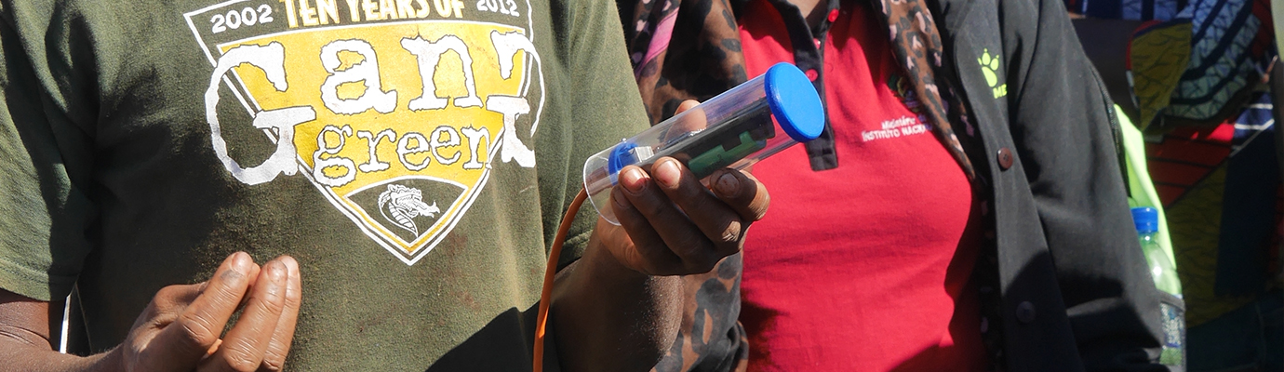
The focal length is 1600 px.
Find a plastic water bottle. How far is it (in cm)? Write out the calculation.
Pixel: (1156, 252)
Endpoints: (1139, 206), (1174, 295)
Apparent size = sqrt((1174 - 1139)^2 + (295 - 206)^2) = 96 px
True size ≈ 9.5 cm
Depth = focal length * true size / apparent size = 1600 * 9.5 / 96 = 158.3 cm
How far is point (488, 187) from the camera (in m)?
1.01
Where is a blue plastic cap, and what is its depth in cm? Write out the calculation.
Pixel: (794, 101)
Endpoints: (774, 66), (813, 139)
Apparent size = sqrt((813 - 774)^2 + (139 - 66)^2) = 83 px
True size ≈ 4.5 cm
Depth = focal length * true size / apparent size = 1600 * 4.5 / 83 = 86.7 cm
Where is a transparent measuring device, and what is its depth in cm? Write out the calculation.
Pixel: (718, 132)
Endpoints: (584, 181), (818, 97)
Apparent size = sqrt((818 - 584)^2 + (181 - 97)^2) = 249 px
True size ≈ 14.0 cm
Depth = focal length * true size / apparent size = 1600 * 14.0 / 249 = 90.0 cm
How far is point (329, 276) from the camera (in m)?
0.97
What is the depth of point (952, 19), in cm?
139.2
